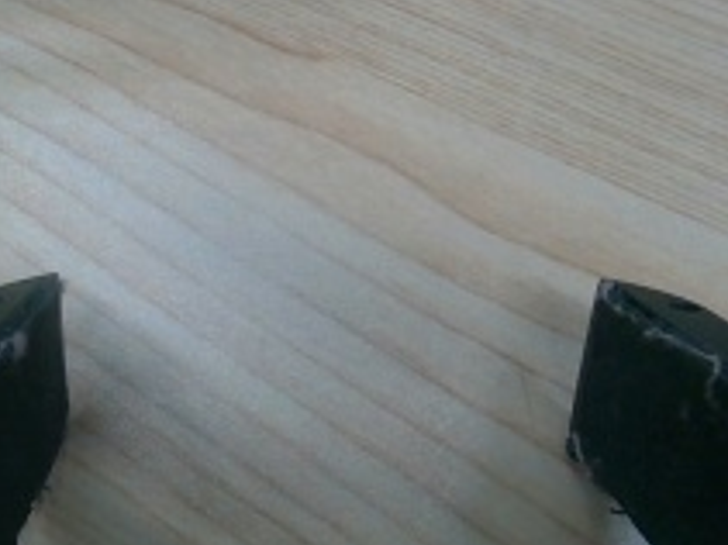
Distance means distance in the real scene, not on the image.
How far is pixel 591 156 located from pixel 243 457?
76 millimetres

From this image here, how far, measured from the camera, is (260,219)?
0.387ft

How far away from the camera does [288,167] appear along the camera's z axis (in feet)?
0.406

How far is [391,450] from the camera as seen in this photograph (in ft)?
0.332

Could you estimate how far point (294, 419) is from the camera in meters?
0.102

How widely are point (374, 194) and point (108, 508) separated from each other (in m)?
0.063

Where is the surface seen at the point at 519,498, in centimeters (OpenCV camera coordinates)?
(2.0, 2.9, 10.0)

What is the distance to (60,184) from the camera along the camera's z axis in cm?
11.7

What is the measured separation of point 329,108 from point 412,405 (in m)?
0.055

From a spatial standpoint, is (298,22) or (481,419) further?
(298,22)

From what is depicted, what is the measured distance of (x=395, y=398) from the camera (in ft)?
0.344

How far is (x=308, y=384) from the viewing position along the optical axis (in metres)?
0.105

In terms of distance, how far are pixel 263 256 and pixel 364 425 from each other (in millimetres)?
30

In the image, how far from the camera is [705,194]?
130 mm

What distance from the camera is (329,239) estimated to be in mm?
117

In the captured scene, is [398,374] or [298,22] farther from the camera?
[298,22]

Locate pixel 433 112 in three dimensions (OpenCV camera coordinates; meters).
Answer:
(0.011, -0.028, 0.133)

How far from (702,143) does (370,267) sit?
6.2 cm

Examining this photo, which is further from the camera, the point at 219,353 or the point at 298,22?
the point at 298,22

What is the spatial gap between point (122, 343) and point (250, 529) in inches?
1.27

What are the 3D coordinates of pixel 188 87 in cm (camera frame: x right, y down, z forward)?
(-3.1, -3.3, 13.0)
